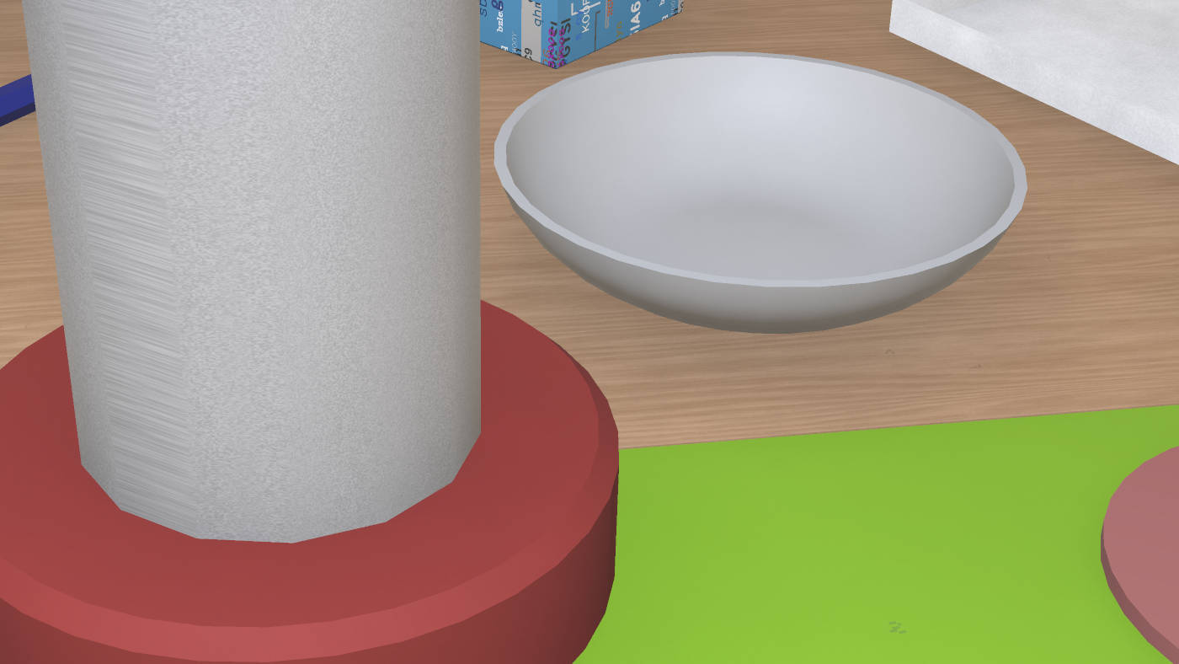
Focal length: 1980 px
- the bowl at (759, 187) observed depth: 533 mm
- the spot at pixel (522, 451) observed depth: 369 mm
- the spot at pixel (201, 152) observed depth: 305 mm
- the spot at pixel (543, 465) observed depth: 365 mm
- the spot at pixel (657, 457) observed depth: 431 mm
- the spot at pixel (493, 554) observed depth: 342 mm
